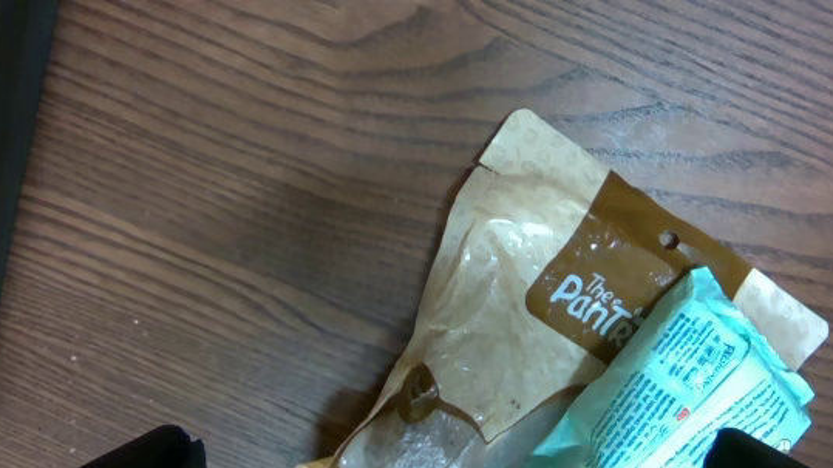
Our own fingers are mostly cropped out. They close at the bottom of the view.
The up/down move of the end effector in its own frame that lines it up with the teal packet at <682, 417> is 5 centimetres down.
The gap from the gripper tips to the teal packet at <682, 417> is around 12 centimetres.
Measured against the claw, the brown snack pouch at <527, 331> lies right.
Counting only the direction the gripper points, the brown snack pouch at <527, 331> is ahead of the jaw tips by 9 centimetres.
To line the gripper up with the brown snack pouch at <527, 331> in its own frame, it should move 3 centimetres right and 3 centimetres down.
